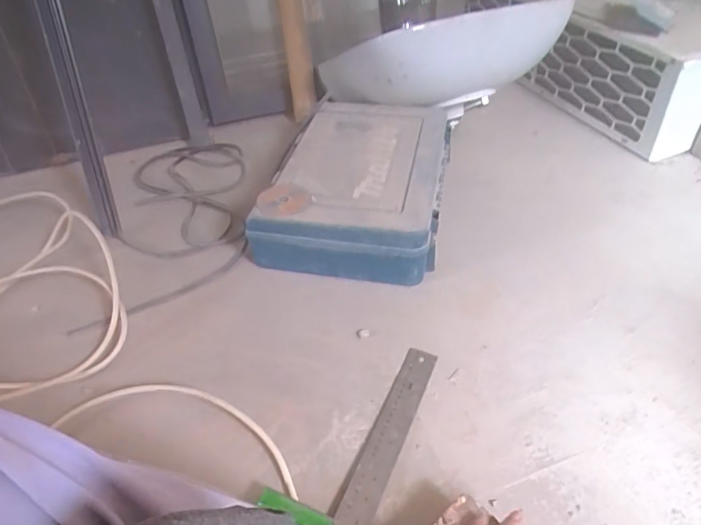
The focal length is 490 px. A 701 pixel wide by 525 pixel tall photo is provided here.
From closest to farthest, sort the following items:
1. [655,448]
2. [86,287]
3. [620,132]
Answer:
[655,448] → [86,287] → [620,132]

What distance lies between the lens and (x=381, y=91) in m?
1.006

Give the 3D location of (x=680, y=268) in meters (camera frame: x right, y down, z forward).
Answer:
(0.555, 0.010, 0.825)

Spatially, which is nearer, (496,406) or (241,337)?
(496,406)

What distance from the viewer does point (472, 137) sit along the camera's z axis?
1.172 m

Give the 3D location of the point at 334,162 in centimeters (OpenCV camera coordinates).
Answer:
(-3.0, -18.5, 90.8)

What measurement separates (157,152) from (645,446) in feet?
3.475

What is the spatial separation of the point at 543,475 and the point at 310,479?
274 mm

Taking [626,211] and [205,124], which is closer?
[626,211]

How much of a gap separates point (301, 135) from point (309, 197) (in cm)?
24.3

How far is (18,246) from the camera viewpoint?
0.914m

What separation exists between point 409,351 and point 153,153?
2.494ft

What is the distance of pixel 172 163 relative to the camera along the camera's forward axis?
1112 millimetres

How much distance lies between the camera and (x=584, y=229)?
91.4 centimetres

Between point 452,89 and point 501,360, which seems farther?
point 452,89

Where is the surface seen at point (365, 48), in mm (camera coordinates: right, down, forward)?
(29, -405, 929)

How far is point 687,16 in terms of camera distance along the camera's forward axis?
108.0 cm

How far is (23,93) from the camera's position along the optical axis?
0.955m

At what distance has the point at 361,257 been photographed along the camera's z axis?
776 millimetres

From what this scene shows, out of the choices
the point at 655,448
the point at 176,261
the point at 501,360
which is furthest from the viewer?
the point at 176,261

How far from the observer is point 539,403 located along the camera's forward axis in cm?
64.7

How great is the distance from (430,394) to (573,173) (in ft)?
2.190

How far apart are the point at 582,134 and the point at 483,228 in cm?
46.0
